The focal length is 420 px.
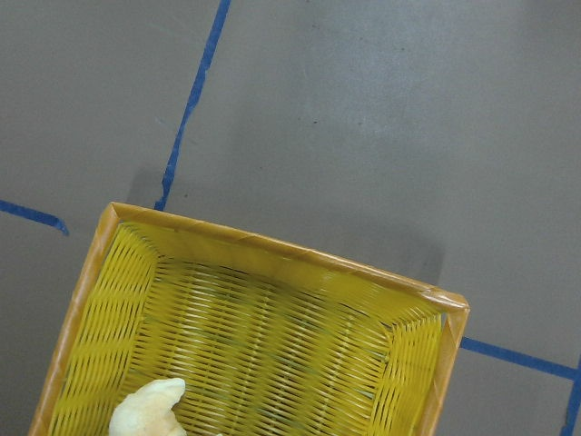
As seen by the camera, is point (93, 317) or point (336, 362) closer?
point (93, 317)

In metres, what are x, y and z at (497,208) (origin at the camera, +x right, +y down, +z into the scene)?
(0.186, -0.007, 0.378)

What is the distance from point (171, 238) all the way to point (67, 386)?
0.444 feet

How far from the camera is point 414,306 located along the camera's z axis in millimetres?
323

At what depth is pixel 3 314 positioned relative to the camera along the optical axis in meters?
0.388

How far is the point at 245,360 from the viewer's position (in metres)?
0.367

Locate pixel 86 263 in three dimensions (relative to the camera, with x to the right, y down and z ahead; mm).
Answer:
(-156, 36, 320)

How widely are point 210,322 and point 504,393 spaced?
264 mm

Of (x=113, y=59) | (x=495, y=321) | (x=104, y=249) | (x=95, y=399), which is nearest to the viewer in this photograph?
(x=104, y=249)

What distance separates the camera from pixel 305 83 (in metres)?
0.394

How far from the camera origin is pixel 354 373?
36.2 cm

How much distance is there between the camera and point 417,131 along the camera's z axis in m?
0.386

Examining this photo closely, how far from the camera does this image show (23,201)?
0.397m

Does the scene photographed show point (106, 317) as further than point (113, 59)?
No

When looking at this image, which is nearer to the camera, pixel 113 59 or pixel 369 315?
pixel 369 315

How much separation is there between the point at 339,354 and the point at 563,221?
23.3 centimetres

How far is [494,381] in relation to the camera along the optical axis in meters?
0.366

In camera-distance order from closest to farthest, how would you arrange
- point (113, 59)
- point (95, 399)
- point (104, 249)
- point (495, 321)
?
1. point (104, 249)
2. point (95, 399)
3. point (495, 321)
4. point (113, 59)

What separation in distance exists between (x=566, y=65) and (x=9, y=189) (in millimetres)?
533

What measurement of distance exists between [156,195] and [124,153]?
5.1 cm

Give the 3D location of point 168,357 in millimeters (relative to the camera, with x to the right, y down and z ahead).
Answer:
(-108, 124, 369)

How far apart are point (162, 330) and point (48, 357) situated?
11.3cm

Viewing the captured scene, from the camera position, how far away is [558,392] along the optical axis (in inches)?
14.31
